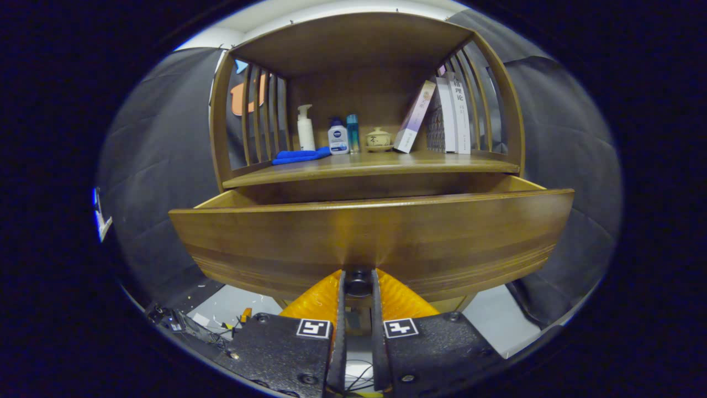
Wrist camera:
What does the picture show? A gripper with orange-yellow fingers is in front of an open wooden drawer, below a shelf with bottles, a blue cloth, a small pot and some upright boxes or books.
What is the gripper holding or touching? A dark round knob, it seems
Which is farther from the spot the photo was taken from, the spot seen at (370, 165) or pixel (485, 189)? pixel (485, 189)
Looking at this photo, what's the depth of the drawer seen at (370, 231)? approx. 125 millimeters
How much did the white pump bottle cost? I can't tell its price from the photo.
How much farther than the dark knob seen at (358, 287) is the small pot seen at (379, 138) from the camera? approx. 347 millimeters
